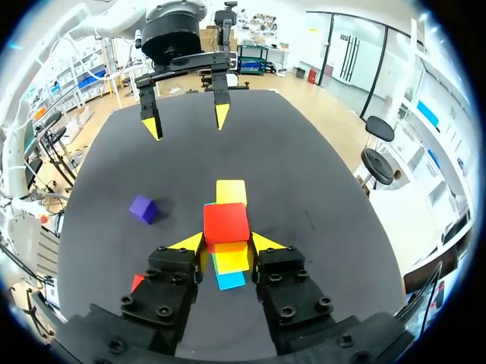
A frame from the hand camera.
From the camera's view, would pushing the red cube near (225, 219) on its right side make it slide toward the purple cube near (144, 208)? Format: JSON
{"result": "yes"}
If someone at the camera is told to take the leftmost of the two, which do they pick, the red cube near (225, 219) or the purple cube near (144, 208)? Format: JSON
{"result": "the purple cube"}
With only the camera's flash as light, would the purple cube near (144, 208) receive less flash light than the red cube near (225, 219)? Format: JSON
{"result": "yes"}
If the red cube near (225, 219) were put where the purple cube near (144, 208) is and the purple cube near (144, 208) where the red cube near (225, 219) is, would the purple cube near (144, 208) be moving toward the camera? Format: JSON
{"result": "yes"}
